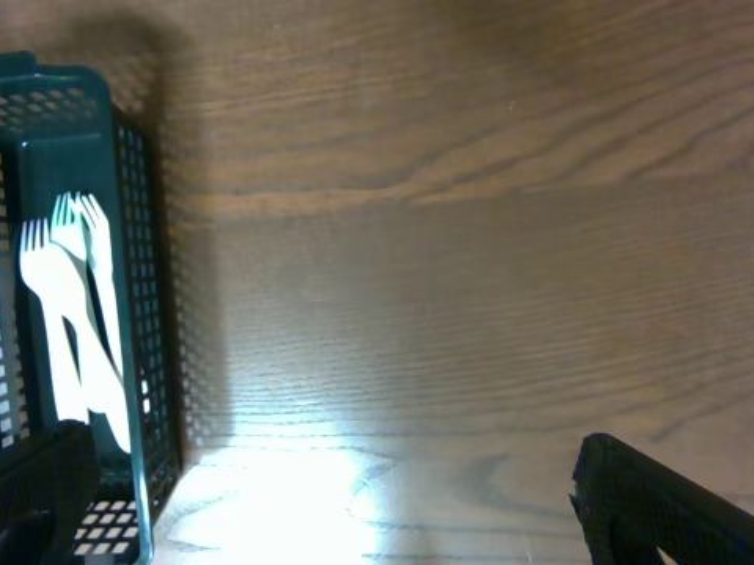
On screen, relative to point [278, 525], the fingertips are higher.
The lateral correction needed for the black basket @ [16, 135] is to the left.
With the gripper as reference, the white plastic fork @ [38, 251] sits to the left.
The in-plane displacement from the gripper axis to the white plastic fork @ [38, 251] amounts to 8.1 inches left and 2.3 inches down.
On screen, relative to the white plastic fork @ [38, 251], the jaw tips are lower.
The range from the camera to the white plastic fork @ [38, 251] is 14.0 inches.
